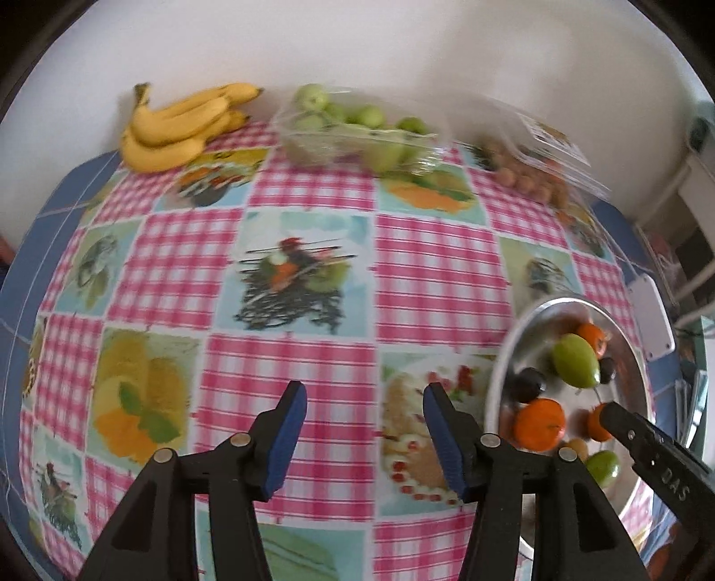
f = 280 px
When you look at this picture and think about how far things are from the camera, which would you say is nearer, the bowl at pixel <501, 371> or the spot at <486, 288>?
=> the bowl at pixel <501, 371>
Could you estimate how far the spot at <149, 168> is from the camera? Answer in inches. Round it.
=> 9 inches
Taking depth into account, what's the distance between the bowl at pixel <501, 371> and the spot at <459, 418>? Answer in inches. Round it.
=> 4 inches
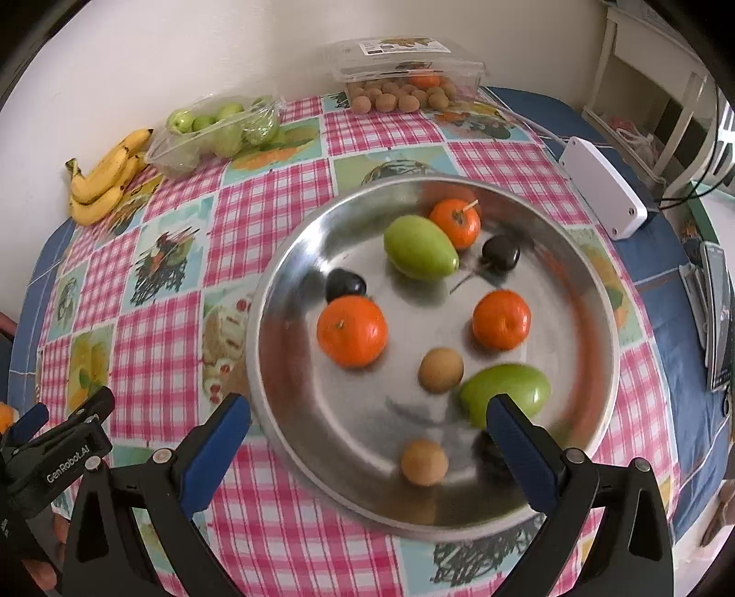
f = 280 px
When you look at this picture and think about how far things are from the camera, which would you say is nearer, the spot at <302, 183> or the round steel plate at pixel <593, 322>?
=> the round steel plate at pixel <593, 322>
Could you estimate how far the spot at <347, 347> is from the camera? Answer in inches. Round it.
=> 6 inches
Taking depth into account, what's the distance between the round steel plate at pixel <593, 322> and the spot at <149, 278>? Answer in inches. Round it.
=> 15 inches
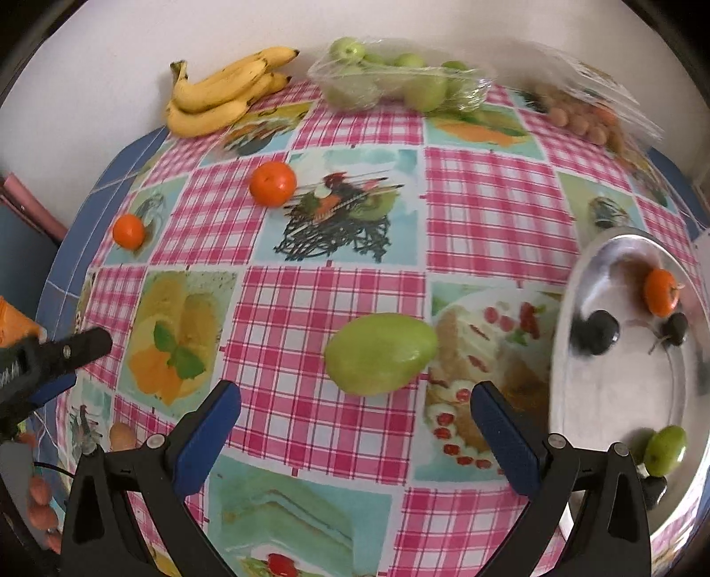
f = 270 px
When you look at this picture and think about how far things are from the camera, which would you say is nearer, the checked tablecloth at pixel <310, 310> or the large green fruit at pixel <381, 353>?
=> the large green fruit
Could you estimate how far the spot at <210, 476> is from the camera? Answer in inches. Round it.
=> 5 inches
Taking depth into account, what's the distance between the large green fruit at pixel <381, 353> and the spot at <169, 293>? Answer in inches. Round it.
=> 7 inches
